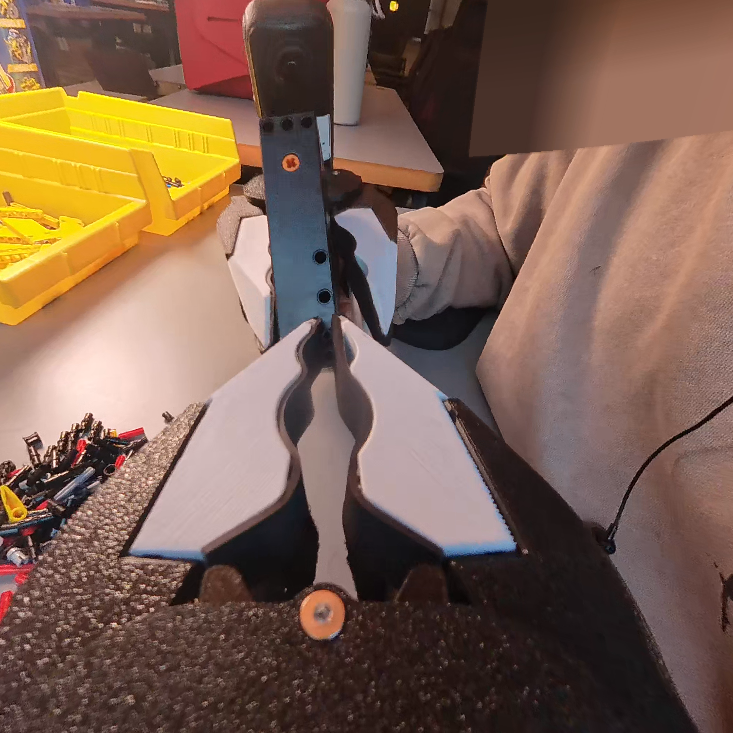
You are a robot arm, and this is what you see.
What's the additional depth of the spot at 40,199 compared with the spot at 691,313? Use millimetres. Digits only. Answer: 236
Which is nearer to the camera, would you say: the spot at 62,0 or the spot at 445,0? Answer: spot at 62,0
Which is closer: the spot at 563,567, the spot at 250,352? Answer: spot at 563,567
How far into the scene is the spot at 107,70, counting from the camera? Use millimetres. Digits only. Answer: 784
